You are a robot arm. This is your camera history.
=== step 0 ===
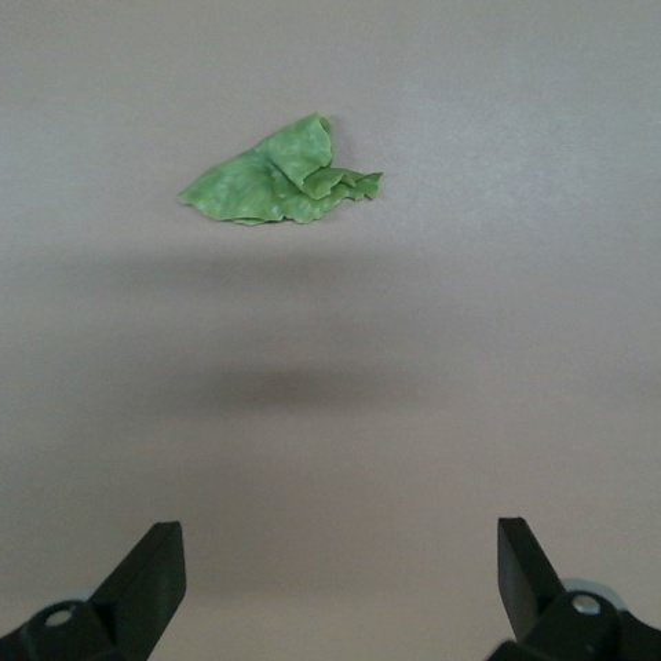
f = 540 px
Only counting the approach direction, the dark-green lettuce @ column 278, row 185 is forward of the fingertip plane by 239 millimeters.
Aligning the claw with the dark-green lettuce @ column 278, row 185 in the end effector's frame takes 59 millimeters to the left and 140 millimeters up.
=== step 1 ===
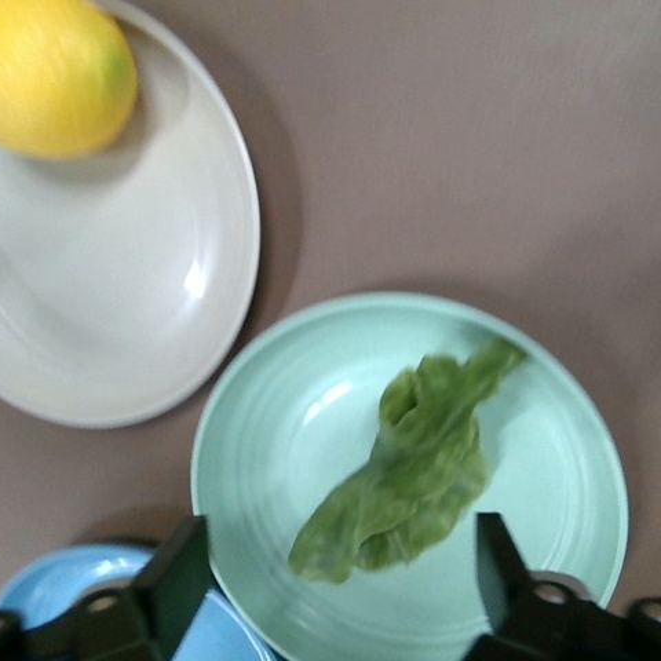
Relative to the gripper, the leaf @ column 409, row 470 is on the right.
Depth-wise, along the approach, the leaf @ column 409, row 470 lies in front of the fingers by 74 millimeters.
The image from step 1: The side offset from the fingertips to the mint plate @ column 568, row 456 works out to 100 millimeters to the right.
